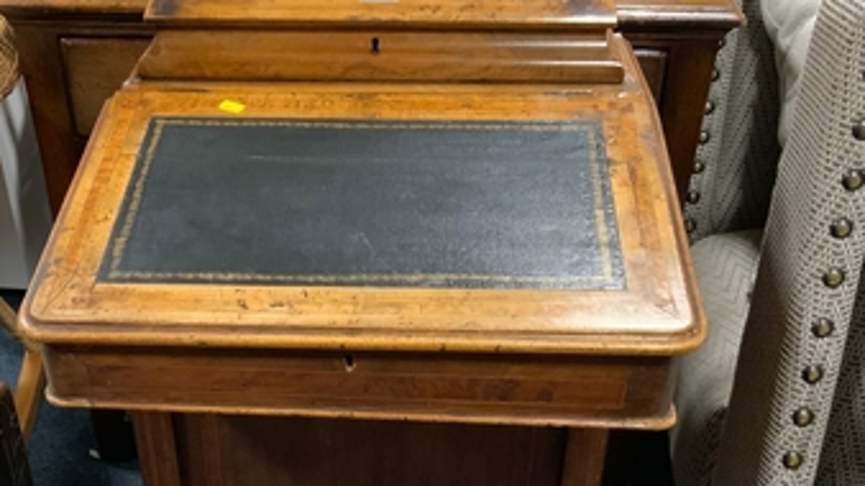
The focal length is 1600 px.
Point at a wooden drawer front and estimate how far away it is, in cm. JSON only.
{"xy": [372, 384], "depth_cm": 128.6}
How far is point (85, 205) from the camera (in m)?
1.369
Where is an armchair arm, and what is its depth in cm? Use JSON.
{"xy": [802, 295], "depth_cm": 140.4}
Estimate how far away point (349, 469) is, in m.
1.635
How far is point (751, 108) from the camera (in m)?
1.829
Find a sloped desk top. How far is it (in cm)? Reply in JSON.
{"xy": [367, 221], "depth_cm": 134.5}
